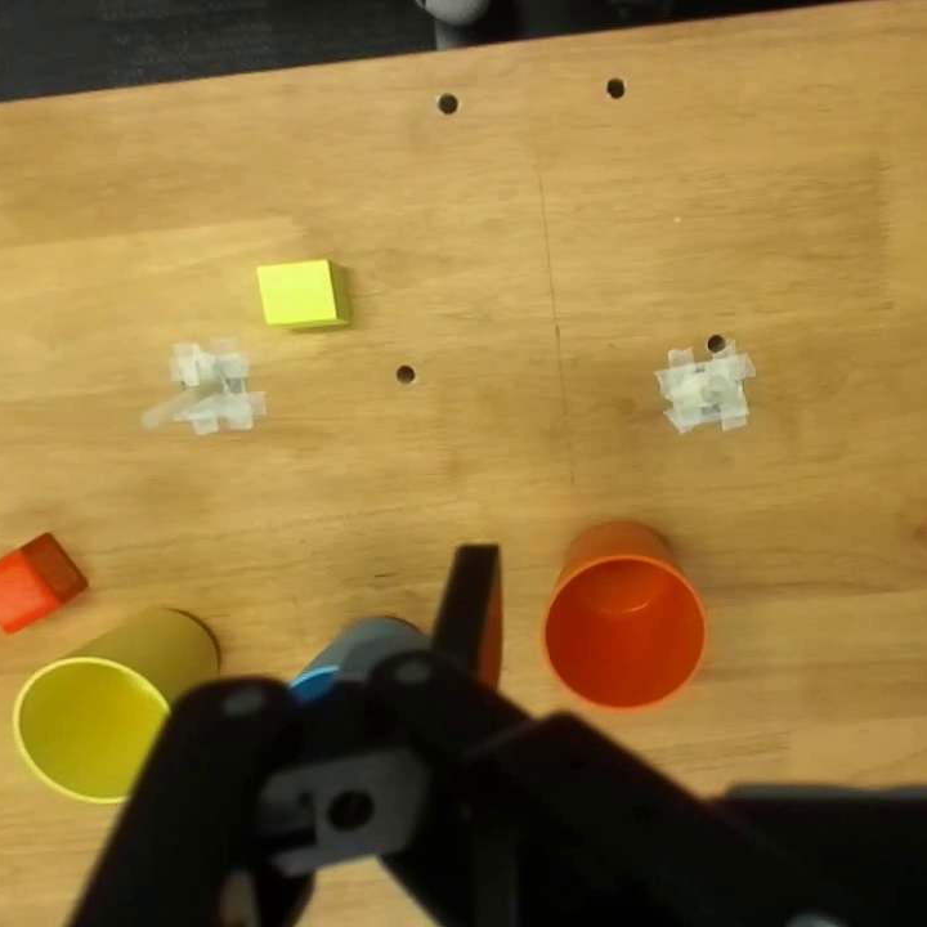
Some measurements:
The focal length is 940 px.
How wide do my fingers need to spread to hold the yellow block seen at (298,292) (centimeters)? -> That'd be about 4.0 cm.
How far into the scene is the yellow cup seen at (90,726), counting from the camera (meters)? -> Around 0.493 m.
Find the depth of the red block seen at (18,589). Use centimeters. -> Looks like 49.0 cm.
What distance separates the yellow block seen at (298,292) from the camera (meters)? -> Looks like 0.451 m.
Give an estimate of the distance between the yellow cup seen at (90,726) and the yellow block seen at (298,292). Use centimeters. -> That's roughly 25.3 cm.
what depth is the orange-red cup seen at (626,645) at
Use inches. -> Its depth is about 19.4 in.
